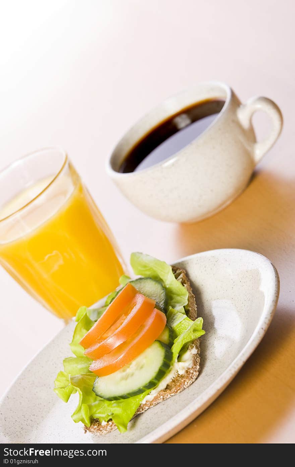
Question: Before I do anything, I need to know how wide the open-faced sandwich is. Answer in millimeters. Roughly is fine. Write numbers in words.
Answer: Seventy-nine millimetres.

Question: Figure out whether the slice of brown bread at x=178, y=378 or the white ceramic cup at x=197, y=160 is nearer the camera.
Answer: The slice of brown bread.

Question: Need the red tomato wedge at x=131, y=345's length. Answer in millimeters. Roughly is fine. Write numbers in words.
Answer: Fifty-two millimetres.

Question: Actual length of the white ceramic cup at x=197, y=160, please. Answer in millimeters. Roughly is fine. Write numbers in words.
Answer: One hundred twenty-six millimetres.

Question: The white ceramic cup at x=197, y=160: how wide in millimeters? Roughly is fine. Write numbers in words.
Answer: Eighty-seven millimetres.

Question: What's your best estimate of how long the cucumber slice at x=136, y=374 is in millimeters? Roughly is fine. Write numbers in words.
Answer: Forty-eight millimetres.

